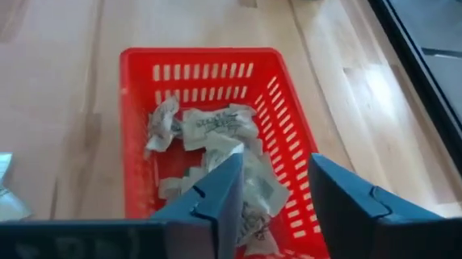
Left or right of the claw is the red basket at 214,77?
left

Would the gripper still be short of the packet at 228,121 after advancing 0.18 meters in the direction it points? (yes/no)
No

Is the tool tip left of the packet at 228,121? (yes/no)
No

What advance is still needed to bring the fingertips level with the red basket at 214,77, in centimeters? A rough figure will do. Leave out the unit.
11

